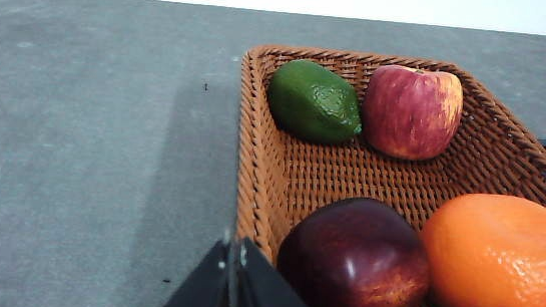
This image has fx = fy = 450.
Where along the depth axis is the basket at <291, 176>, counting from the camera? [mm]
It's roughly 333 millimetres from the lens.

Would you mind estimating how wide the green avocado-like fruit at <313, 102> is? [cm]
About 8.0 centimetres.

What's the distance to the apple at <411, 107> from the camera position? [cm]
Somewhere near 32.4 centimetres.

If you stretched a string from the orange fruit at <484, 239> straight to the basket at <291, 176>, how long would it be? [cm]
Looks like 14.4 centimetres.

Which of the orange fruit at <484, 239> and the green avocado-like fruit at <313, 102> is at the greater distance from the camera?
It's the green avocado-like fruit.

